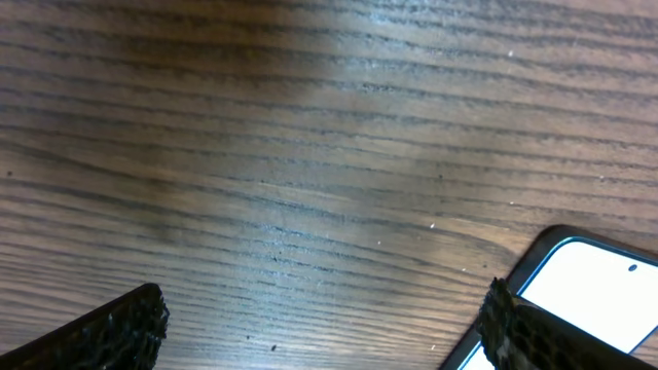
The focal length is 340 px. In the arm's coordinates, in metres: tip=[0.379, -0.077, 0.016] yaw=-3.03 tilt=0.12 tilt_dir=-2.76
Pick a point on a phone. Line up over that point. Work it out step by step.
Phone: at (583, 275)
Going straight down, the gripper lands at: (319, 254)
Offset right in the picture: about 0.099 m
Offset up in the picture: about -0.011 m
Picture right, in the arm's axes = (cos(yaw), sin(yaw)) = (cos(-3.03), sin(-3.03)) = (-0.994, -0.111)
Picture up, in the arm's axes = (-sin(yaw), cos(yaw)) = (0.111, -0.994)
Move = offset right * picture right + offset up * picture up = 0.099 * (-0.994, -0.111) + (-0.011) * (0.111, -0.994) = (-0.100, 0.000) m
New position = tip + move = (0.379, -0.077) + (-0.100, 0.000) = (0.279, -0.077) m
Length of the move = sqrt((-0.100)^2 + 0.000^2) = 0.100 m
Already lined up (within 0.02 m)? 0.100 >= 0.02, so no
